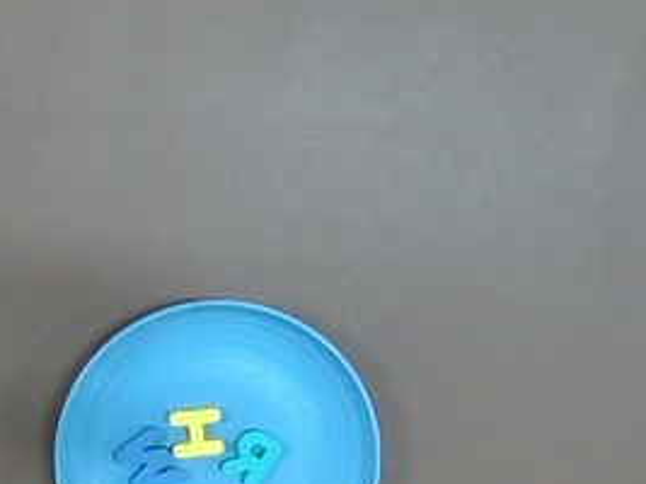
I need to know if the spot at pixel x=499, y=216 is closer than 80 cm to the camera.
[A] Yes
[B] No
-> A
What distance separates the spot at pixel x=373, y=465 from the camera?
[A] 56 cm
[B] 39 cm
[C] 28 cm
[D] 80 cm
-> A
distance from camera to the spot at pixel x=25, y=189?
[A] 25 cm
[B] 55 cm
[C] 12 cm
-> B
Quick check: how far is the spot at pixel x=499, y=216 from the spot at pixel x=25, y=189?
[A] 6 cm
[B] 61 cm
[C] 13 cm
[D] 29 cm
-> D
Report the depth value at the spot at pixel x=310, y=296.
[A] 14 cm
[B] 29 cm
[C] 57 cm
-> C
